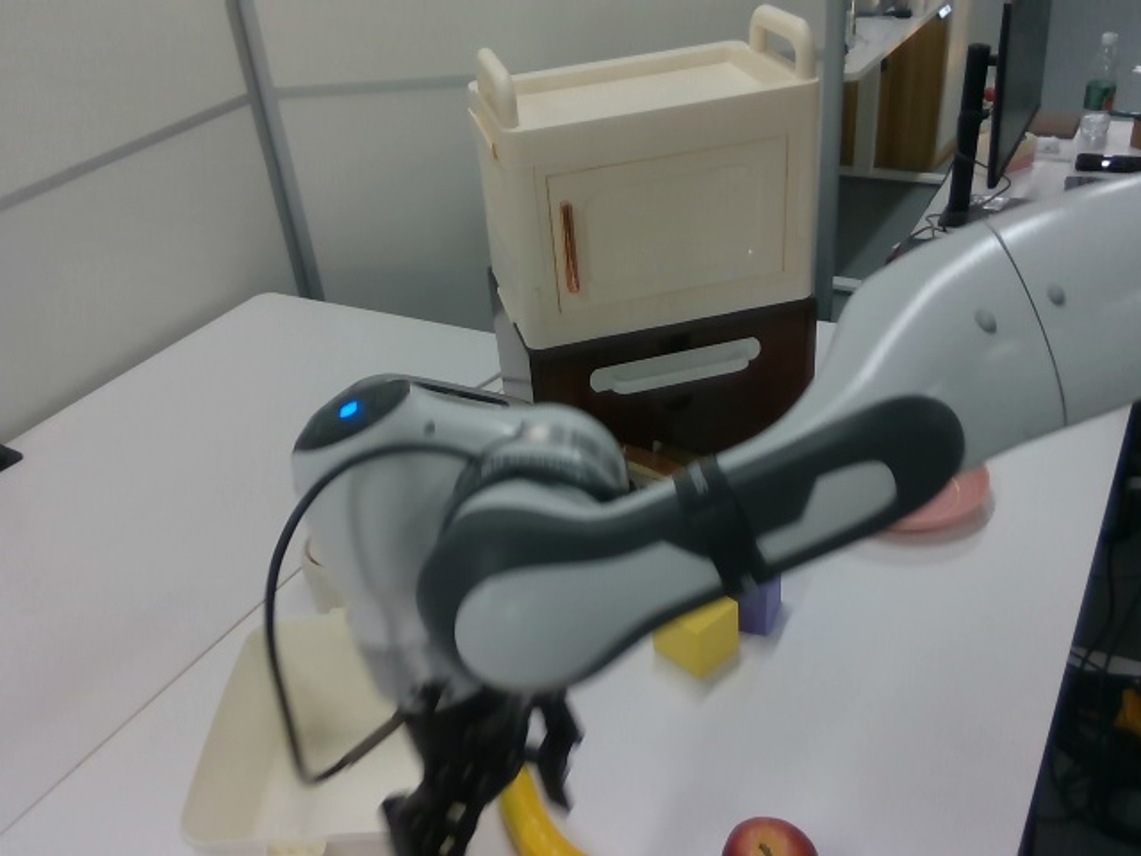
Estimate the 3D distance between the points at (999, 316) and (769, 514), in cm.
13.6
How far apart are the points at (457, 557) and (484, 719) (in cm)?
18.5
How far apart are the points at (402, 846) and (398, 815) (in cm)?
2.2
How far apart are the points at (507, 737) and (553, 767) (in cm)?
8.9
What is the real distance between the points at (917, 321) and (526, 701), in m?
0.368
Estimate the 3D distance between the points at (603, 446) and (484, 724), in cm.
19.0
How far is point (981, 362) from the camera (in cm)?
48.3
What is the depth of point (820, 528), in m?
0.481
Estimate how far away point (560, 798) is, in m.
0.741
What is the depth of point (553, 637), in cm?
48.1
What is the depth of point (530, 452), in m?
0.545
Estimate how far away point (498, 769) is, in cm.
69.0
